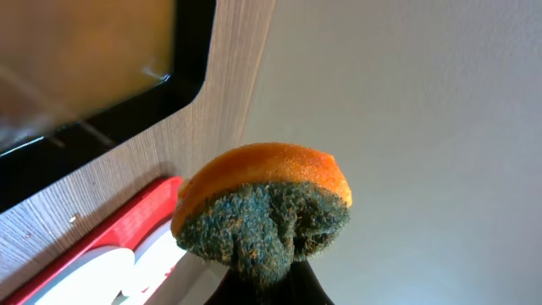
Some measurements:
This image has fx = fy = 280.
the spot at pixel <163, 224> depth (centimeters) = 47.4
the spot at pixel <489, 256> camera distance (centimeters) = 45.6
the spot at pixel <418, 271> distance from lens (centimeters) = 56.3
distance between the spot at pixel <396, 131> and the spot at pixel <418, 271> (centimeters) = 32.9
the spot at pixel <394, 271> depth (centimeters) = 60.1
depth at the spot at pixel <396, 131> (centimeters) = 42.3
the spot at pixel <266, 135> z distance from camera (centimeters) = 57.6
